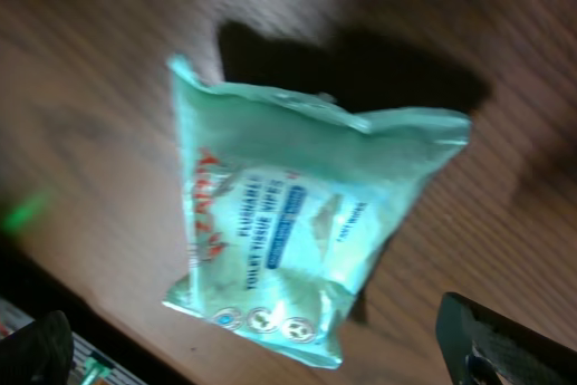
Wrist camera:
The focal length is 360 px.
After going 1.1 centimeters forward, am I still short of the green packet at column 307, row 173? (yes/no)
yes

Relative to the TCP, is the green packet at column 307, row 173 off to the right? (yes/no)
yes

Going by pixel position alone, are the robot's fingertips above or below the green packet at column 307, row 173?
below

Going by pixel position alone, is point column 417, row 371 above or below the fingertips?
below

